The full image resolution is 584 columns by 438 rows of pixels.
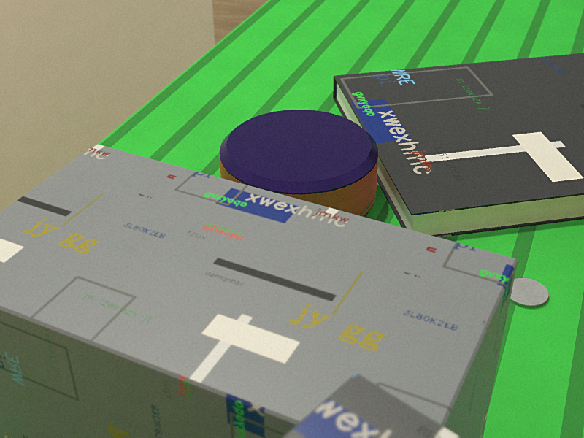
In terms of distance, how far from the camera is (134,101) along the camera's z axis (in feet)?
3.453

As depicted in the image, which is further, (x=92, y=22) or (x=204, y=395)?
(x=92, y=22)

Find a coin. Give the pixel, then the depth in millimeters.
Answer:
[528, 293], 381 millimeters

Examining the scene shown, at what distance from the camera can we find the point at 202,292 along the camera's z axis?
0.802ft

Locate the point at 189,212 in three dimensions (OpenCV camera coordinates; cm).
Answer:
(-3.5, -0.2, 27.9)

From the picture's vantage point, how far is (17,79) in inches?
32.60

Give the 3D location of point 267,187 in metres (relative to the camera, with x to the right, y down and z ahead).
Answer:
(-0.012, -0.015, 0.402)

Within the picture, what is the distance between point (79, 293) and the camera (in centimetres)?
24.4

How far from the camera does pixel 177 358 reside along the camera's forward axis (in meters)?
0.222

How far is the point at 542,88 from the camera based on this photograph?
524mm

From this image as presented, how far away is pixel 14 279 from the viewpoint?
250 millimetres

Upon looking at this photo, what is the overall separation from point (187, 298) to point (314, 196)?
0.553 feet

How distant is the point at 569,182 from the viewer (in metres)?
0.432

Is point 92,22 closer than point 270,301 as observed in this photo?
No

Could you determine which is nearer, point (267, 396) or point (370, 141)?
point (267, 396)

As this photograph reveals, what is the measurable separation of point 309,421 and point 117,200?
149 mm

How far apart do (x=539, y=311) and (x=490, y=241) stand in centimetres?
5.5

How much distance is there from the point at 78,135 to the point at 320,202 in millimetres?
614
